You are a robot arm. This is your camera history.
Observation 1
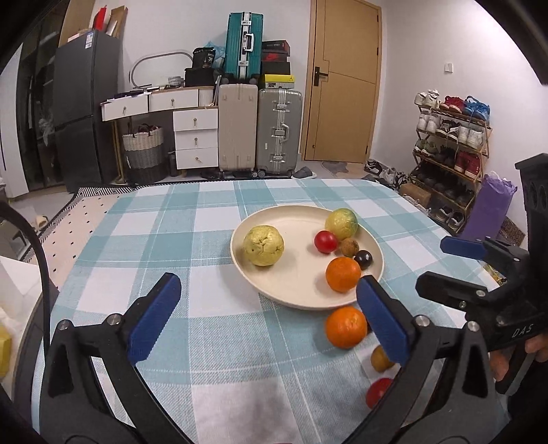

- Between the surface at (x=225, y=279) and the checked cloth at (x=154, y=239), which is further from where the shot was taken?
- That's the checked cloth at (x=154, y=239).
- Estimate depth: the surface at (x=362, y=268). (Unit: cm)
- Around 28.7cm.
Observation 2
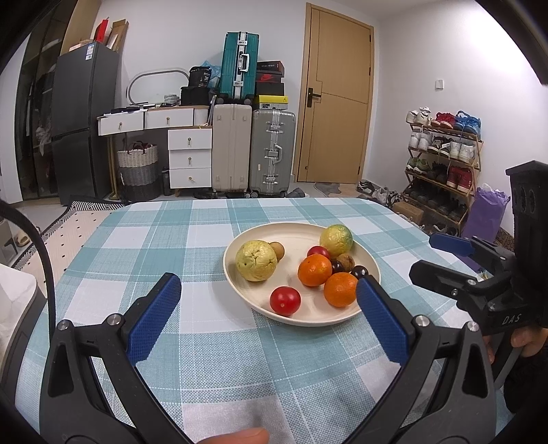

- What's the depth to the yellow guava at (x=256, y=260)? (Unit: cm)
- Roughly 26.1cm.
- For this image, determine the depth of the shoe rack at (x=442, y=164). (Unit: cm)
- The depth is 144.4cm.
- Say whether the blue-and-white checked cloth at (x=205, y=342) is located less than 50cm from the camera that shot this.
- Yes
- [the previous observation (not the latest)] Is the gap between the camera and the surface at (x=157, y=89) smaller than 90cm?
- No
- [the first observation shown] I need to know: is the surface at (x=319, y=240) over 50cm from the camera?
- No
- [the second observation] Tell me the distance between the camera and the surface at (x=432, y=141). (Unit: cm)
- Maybe 144.5cm.
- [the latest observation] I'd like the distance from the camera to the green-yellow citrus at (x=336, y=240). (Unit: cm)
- I'd say 32.3cm.
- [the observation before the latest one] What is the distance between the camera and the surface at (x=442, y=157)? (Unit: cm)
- I'd say 137.8cm.
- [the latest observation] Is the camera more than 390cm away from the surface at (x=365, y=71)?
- No
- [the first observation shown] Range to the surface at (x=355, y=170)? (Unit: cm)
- Roughly 242.7cm from the viewpoint.
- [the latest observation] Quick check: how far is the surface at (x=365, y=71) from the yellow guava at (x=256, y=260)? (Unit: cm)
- Estimated: 295.4cm.
